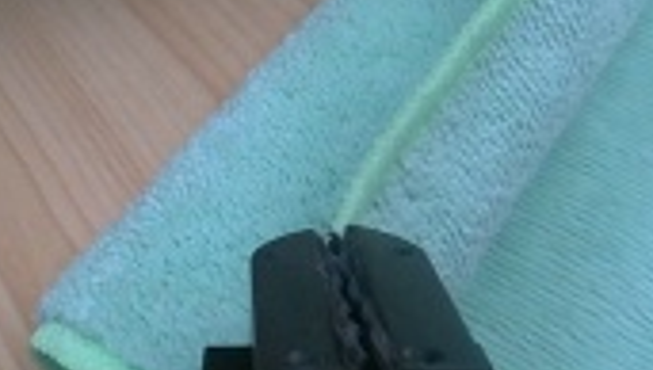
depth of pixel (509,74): 0.173 m
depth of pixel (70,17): 0.224 m
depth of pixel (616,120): 0.203 m
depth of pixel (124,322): 0.156 m
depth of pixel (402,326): 0.084 m
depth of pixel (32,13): 0.225 m
